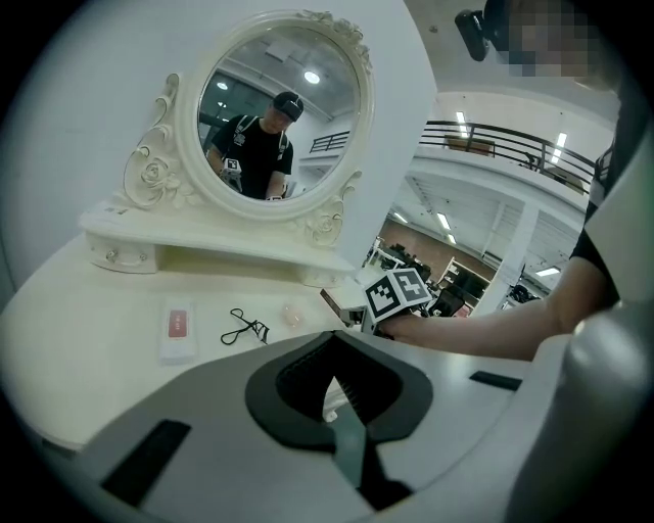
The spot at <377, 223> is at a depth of 0.763 m.
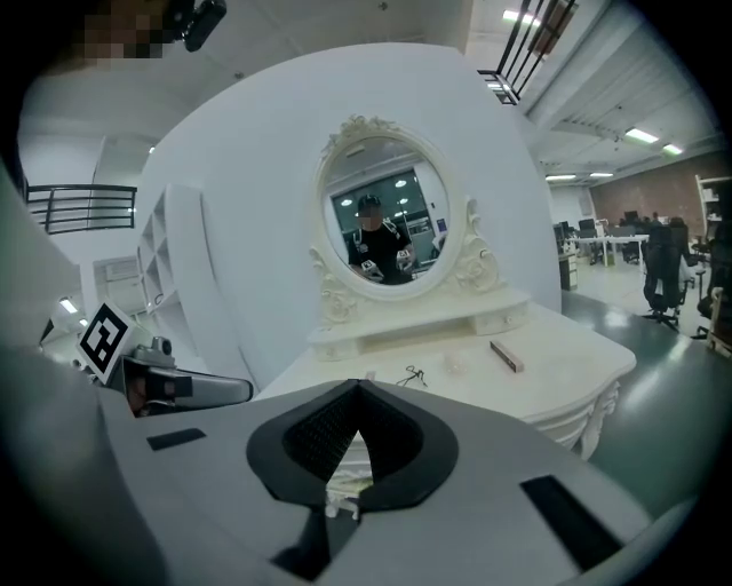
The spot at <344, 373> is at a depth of 0.494 m.
